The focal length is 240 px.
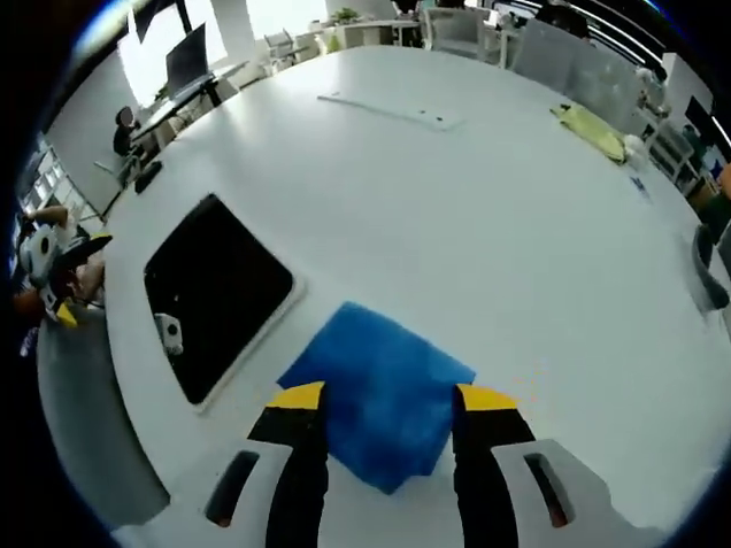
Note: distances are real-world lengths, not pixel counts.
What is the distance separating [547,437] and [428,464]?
0.100m

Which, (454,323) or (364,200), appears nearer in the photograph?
(454,323)

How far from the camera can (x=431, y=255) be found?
0.198m

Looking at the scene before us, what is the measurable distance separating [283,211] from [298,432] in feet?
0.730

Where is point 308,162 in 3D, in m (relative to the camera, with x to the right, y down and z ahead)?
(-0.074, -0.141, 0.279)

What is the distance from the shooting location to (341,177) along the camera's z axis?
257 mm

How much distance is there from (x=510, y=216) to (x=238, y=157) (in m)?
0.393

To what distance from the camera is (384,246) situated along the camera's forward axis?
20.7 centimetres

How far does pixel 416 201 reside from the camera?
227mm

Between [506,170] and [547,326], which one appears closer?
[547,326]

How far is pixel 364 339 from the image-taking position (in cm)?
16.0

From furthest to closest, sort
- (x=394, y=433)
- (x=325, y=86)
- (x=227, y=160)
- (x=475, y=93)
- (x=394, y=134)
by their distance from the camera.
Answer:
(x=325, y=86) > (x=475, y=93) > (x=227, y=160) > (x=394, y=134) > (x=394, y=433)

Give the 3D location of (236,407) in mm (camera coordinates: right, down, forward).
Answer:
(-109, 108, 157)

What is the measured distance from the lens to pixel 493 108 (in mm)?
325

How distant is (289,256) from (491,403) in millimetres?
195

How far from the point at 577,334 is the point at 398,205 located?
0.210 m

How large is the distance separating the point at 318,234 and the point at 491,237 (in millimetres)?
160

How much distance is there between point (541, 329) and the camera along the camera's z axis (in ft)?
0.508

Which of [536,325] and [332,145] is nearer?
[536,325]

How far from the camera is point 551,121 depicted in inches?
12.20

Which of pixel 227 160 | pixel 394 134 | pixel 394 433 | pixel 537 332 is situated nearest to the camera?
pixel 394 433

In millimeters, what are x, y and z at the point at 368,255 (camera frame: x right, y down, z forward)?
(2, -16, 205)

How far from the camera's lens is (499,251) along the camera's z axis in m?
0.192
